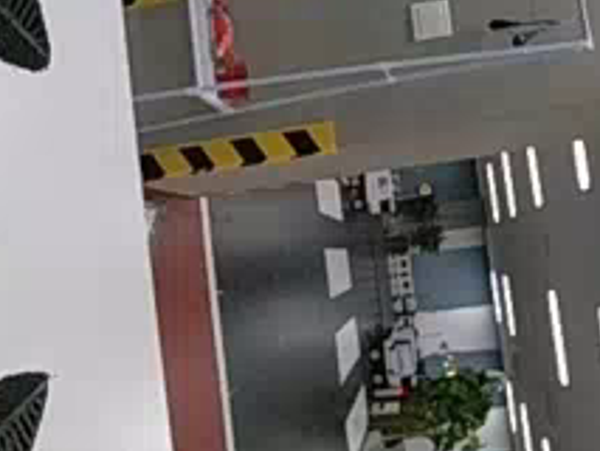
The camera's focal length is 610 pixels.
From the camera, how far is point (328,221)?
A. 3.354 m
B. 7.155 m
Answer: B.
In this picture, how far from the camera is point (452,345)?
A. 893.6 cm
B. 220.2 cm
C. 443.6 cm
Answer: A.
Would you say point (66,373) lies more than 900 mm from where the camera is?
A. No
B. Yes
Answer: A.
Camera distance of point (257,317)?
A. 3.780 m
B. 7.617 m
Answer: A.
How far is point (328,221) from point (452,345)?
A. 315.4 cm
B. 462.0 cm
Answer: A.
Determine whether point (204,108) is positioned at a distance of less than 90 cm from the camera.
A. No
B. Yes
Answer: A.
